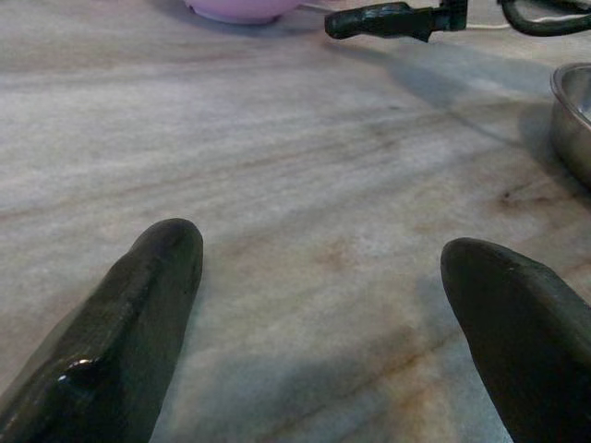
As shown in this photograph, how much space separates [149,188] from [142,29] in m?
0.14

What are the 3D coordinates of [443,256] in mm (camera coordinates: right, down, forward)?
(41, 10, 105)

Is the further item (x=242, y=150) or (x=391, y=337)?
(x=242, y=150)

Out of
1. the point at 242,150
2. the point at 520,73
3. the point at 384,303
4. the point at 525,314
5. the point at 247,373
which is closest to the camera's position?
the point at 525,314

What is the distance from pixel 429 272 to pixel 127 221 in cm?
9.9

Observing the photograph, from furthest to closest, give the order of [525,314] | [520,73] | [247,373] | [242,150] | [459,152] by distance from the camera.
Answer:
[520,73]
[459,152]
[242,150]
[247,373]
[525,314]

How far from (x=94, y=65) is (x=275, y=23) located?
0.13 meters

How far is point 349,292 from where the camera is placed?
0.368ft

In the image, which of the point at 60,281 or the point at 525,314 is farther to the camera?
the point at 60,281

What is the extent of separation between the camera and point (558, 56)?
0.33m

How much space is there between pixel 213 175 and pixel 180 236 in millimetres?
54

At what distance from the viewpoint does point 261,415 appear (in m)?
0.08

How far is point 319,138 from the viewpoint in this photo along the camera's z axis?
167 mm

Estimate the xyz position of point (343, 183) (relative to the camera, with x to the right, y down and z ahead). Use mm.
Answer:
(18, -15, 148)

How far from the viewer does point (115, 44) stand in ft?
0.64

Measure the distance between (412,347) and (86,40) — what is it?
0.21 meters

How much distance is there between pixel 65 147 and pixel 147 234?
7.5 centimetres

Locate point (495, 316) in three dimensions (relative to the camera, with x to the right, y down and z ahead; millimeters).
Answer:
(41, 20, 77)

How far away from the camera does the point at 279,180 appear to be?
14.2 centimetres

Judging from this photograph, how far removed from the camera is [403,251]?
5.03 inches

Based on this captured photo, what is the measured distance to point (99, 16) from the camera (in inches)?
8.49

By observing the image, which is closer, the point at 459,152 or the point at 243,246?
the point at 243,246

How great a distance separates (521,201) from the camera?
16.2 cm
